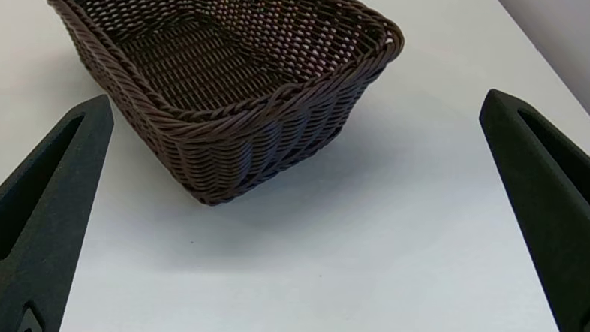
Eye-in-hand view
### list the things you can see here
a woven basket, two black gripper fingers, a white surface

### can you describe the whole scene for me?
a dark brown woven basket sits on a plain white surface near the top left, partly cut off by the edge of the photo. black gripper fingers reach in from the left and right sides. the part of the basket's inside that's in view looks empty.

### Camera distance of the dark brown basket located at (220,43) in inches?
20 in

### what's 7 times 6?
42

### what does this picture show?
it shows a dark woven basket on a white surface, with a gripper's two black fingers at the edges of the view.

